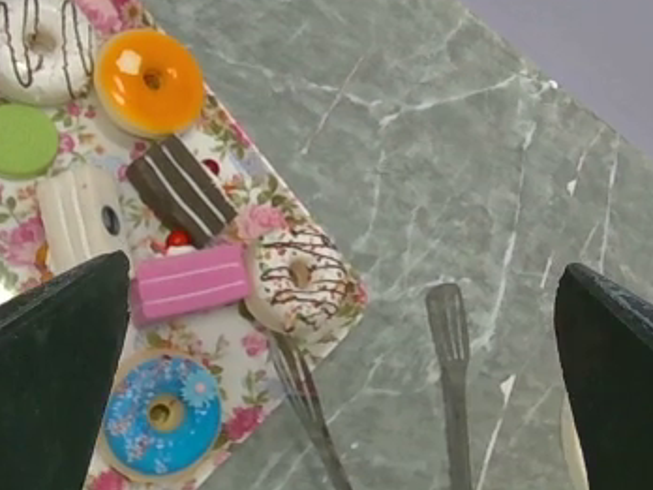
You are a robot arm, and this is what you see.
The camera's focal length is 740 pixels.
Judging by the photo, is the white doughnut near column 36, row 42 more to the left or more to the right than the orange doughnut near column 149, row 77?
Left

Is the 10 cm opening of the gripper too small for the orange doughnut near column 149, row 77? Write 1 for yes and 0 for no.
0

